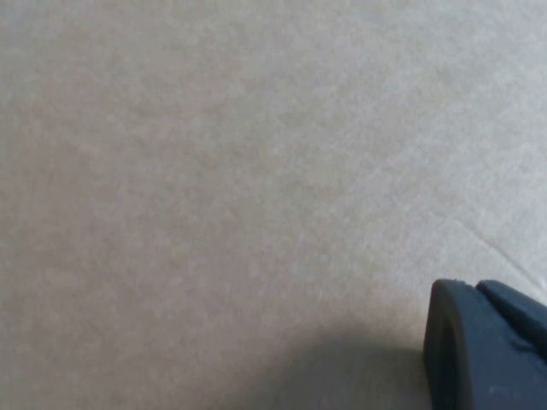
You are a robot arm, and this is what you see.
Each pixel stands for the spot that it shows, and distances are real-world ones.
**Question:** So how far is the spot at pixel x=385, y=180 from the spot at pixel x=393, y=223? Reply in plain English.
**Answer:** It's about 0.5 inches.

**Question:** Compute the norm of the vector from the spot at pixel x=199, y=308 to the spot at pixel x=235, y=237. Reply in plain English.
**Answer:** About 0.7 inches, straight-line.

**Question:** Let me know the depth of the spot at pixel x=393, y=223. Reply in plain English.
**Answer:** I'd estimate 5.0 inches.

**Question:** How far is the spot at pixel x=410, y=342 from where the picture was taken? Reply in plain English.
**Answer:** 4.5 inches from the camera.

